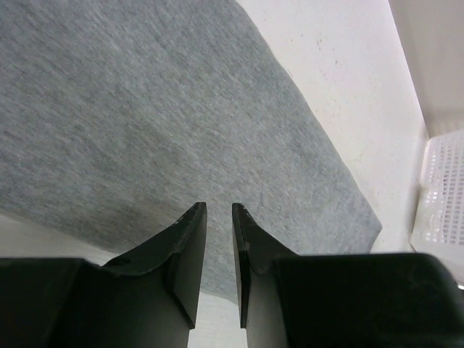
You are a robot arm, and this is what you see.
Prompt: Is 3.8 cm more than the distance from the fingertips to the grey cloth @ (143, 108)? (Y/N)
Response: N

